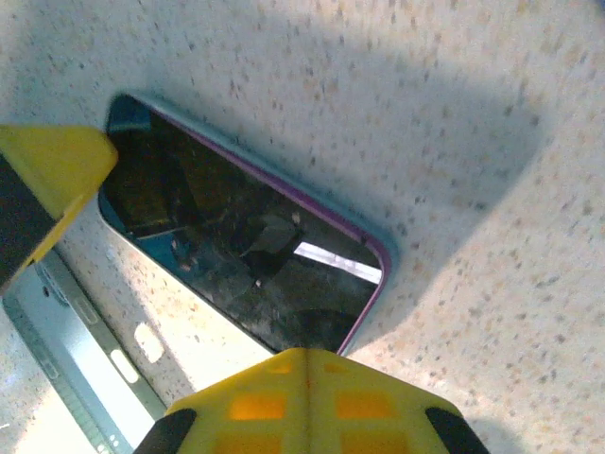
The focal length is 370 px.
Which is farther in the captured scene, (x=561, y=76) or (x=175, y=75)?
(x=175, y=75)

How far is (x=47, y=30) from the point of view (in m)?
0.200

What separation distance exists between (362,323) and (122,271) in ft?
0.464

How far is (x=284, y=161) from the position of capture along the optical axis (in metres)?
0.156

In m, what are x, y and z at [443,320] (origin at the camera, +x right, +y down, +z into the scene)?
(0.053, 0.034, 0.141)

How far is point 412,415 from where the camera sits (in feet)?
0.201

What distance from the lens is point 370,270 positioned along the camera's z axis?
0.451 ft

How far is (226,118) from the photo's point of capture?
163mm

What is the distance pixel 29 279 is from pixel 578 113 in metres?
0.307

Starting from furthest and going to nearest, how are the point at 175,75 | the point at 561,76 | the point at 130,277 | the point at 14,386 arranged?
the point at 14,386 > the point at 130,277 > the point at 175,75 > the point at 561,76

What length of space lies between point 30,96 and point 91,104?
5.2cm

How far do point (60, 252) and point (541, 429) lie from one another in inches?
10.49

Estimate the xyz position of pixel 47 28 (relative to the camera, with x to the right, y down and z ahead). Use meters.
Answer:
(-0.139, -0.110, 0.199)

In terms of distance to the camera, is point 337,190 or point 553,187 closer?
point 553,187

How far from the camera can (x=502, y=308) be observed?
0.431 ft

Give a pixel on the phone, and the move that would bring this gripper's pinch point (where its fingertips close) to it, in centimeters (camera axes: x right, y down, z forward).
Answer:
(236,247), offset (-3.1, -2.7, 7.0)

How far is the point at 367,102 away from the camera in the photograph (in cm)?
13.7

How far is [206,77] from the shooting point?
0.164 metres
